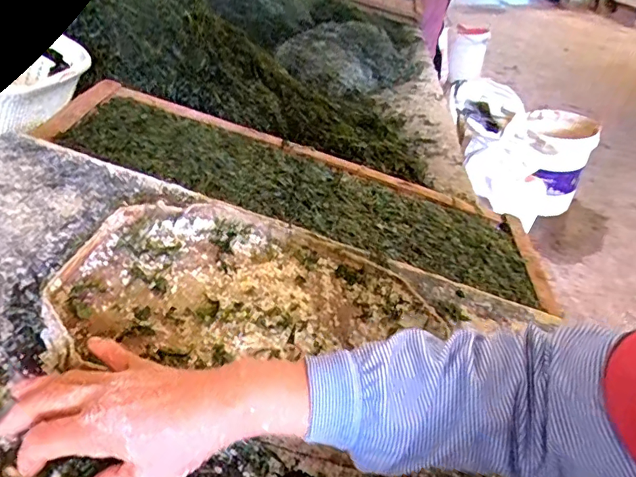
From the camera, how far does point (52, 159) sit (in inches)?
21.54

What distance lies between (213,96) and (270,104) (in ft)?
0.429

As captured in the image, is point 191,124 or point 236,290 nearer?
point 236,290

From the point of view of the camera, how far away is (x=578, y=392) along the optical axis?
0.865ft

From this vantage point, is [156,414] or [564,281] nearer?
[156,414]

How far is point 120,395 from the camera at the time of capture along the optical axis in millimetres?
290

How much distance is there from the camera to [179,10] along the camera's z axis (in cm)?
99.4

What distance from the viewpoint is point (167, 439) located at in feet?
0.903

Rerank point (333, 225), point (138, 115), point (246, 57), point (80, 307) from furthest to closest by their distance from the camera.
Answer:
point (246, 57) → point (138, 115) → point (333, 225) → point (80, 307)

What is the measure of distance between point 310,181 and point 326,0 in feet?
4.497

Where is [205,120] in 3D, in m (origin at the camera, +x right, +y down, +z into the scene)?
(-0.197, -0.206, 0.834)

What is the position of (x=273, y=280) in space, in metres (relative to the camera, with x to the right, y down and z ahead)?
(-0.047, 0.044, 0.500)

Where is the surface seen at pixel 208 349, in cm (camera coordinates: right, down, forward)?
(-9.4, 9.5, 41.2)

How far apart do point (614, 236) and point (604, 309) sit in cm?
71.9

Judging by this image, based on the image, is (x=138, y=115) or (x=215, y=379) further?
(x=138, y=115)

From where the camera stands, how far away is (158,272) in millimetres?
461

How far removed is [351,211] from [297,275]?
0.223 metres

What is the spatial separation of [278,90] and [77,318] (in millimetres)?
816

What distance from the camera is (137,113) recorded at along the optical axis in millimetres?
740

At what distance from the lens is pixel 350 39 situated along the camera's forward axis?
1.606 metres

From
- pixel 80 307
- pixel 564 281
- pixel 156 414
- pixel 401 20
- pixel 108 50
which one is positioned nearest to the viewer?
pixel 156 414

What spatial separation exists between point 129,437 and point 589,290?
7.082 ft

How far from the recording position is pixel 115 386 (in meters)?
0.299
